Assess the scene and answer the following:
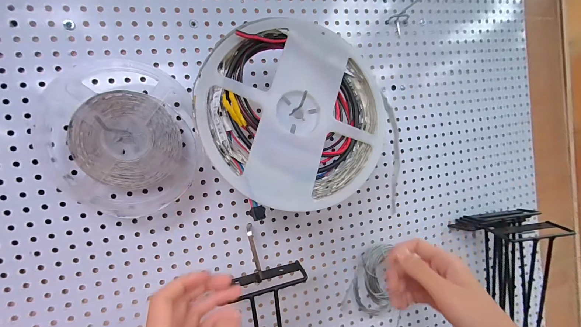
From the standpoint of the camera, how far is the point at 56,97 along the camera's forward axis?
0.260 meters

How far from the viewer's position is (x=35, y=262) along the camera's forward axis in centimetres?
28.0

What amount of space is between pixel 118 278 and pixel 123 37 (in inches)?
10.92

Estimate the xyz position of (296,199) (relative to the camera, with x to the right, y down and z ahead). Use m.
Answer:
(0.006, 0.035, 0.253)

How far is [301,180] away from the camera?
257 millimetres

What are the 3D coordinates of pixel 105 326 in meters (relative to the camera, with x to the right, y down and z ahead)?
(-0.214, 0.188, 0.303)

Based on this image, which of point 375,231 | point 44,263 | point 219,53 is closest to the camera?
point 219,53

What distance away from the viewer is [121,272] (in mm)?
304

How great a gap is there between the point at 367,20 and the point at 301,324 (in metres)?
0.442

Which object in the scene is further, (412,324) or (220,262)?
(412,324)

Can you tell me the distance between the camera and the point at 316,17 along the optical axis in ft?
1.194

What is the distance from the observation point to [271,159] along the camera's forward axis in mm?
253

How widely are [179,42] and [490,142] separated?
502 millimetres

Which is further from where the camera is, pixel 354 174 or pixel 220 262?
pixel 220 262

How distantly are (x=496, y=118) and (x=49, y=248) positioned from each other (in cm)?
65.2

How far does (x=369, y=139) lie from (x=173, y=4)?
27.9cm

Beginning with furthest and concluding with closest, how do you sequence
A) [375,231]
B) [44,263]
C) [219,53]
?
[375,231]
[44,263]
[219,53]

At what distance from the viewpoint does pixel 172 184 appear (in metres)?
0.310

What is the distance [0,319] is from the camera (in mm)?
275

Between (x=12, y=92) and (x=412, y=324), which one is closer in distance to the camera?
(x=12, y=92)

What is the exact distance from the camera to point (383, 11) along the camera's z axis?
38.5 centimetres

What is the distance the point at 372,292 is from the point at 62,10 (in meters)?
0.489

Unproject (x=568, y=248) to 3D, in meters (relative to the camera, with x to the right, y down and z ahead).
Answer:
(0.539, 0.165, 0.509)
